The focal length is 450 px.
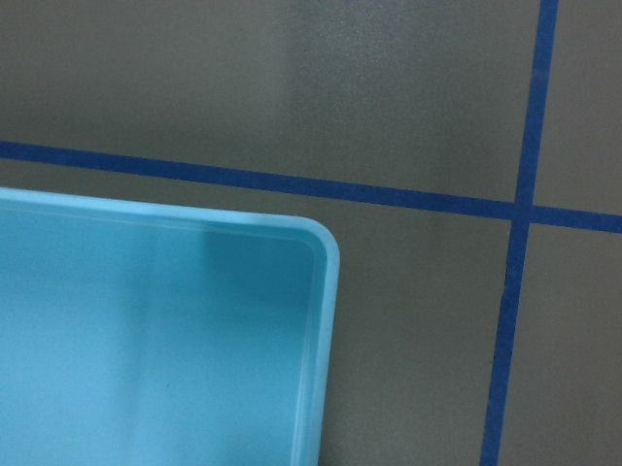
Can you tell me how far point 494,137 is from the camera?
25.8 centimetres

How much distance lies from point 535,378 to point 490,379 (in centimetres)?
2.6

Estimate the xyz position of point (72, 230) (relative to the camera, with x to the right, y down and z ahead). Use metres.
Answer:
(-0.142, 0.000, 0.267)

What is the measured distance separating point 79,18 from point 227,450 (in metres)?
0.272

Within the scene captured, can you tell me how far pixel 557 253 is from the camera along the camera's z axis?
0.257m

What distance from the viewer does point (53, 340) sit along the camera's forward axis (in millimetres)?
267

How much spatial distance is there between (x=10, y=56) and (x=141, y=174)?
0.108 meters

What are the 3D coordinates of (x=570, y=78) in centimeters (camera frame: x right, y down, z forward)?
(14.8, -8.8, 25.6)

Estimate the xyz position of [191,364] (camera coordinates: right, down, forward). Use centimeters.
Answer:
(-7.0, 7.8, 26.3)

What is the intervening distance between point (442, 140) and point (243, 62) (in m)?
0.125

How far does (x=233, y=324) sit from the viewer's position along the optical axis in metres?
0.262

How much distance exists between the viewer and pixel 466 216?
0.259m

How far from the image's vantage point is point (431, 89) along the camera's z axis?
10.22 inches

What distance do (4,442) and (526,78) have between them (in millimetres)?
376

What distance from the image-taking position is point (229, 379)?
0.262 m

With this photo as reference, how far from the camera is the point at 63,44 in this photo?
0.880 feet

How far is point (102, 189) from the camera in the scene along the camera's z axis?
268mm

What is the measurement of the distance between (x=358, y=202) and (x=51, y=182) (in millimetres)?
184
